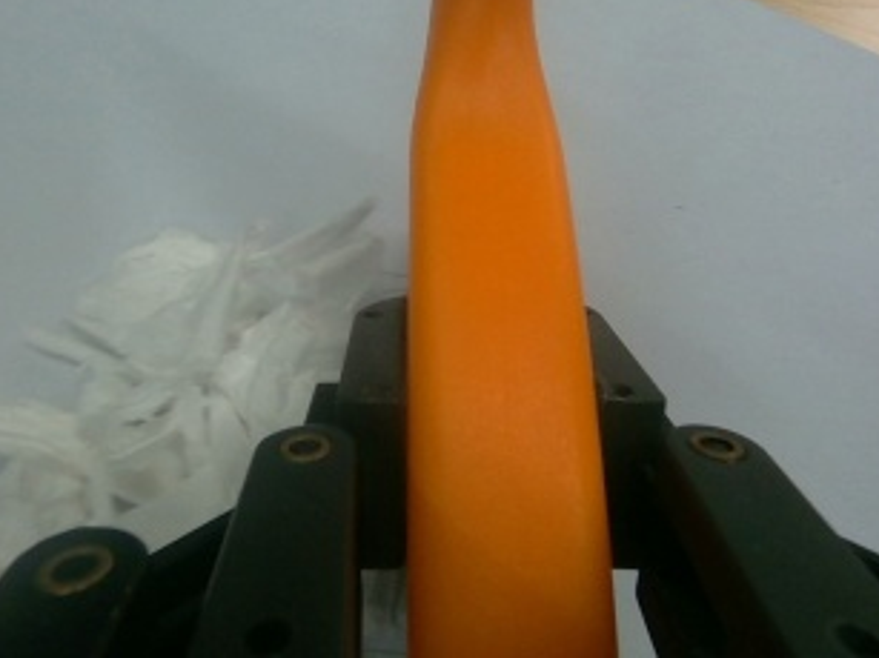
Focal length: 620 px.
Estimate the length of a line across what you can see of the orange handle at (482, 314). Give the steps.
Real span: about 2.2 cm
Edge pixels: (412, 317), (583, 312)
Span in the image = sqrt((583 - 412)^2 + (317 - 312)^2) = 171 px
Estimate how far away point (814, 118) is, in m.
0.190
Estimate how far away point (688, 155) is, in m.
0.183
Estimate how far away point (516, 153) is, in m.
0.092
